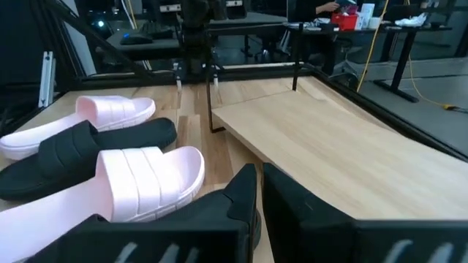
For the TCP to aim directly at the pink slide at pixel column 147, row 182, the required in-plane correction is 11cm to the left and 8cm down.
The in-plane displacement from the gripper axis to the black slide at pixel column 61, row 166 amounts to 24cm to the left and 9cm down.
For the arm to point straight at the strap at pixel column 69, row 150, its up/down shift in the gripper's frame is 7cm down.
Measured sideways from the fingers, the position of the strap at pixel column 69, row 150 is 23cm to the left.
